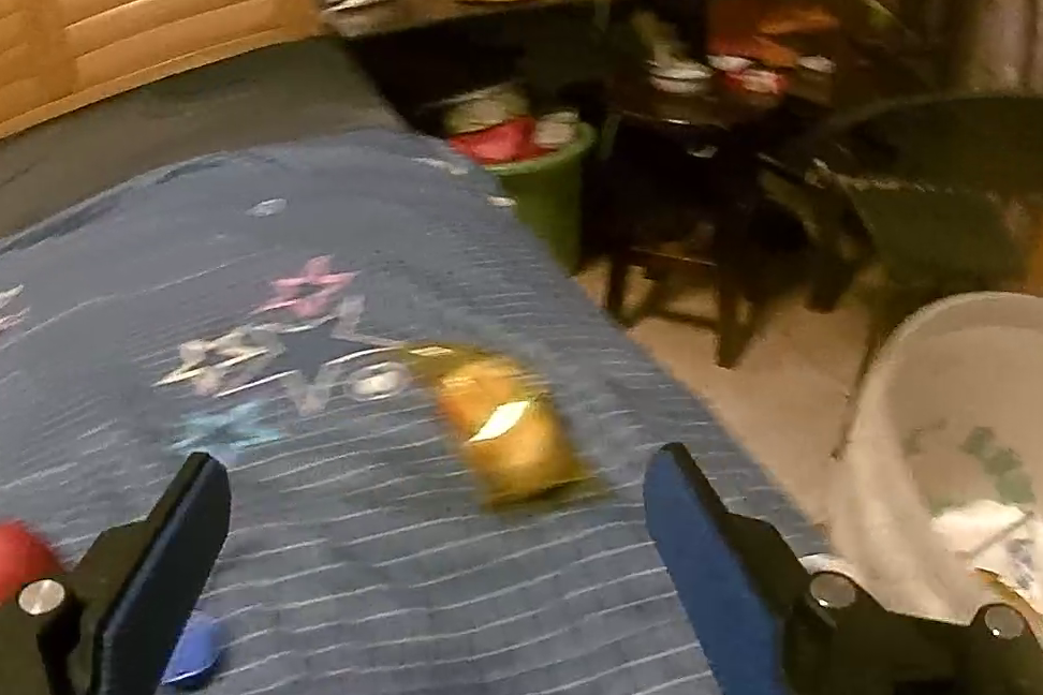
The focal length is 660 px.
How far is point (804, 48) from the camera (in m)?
1.132
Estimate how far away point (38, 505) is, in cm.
33.0
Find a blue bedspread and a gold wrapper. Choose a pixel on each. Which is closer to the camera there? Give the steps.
Blue bedspread: at (519, 678), depth ≈ 20.5 cm
Gold wrapper: at (501, 417), depth ≈ 28.5 cm
Comparison: 20.5 < 28.5
Answer: blue bedspread
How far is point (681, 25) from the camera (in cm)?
131.4
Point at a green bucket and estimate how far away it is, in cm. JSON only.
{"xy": [543, 189], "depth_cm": 126.5}
